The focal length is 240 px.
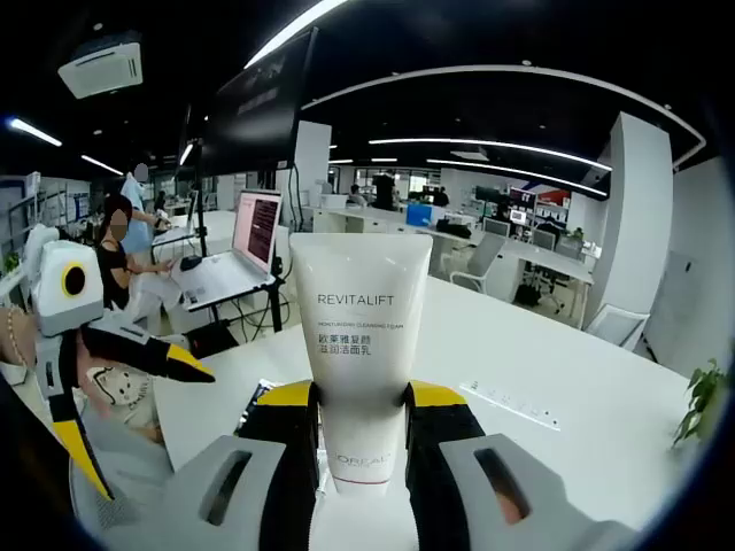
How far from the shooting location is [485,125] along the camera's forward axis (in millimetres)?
3263

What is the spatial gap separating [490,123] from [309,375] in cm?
446.3

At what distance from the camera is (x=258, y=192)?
2.240 feet

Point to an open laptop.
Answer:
(255, 235)

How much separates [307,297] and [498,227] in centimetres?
359.0

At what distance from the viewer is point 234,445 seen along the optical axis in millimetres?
51

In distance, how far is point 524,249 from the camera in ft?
7.635

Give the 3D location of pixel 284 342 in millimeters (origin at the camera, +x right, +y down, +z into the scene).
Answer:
(-212, 176, 606)

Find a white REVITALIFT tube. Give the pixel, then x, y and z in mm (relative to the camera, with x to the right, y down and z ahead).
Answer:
[361, 321], at (-1, 19, 101)

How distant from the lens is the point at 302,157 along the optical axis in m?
4.212

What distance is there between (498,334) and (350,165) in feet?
17.968

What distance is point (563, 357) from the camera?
548 mm

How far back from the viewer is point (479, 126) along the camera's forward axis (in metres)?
3.384

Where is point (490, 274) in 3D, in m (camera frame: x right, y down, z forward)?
(1.212, -0.016, 2.101)

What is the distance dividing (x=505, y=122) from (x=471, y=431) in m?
4.407

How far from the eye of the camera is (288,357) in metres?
0.553

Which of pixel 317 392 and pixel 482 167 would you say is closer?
pixel 317 392

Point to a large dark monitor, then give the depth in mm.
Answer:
(258, 109), 453 mm

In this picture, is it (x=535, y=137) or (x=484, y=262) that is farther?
(x=535, y=137)

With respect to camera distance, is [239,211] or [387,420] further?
[239,211]
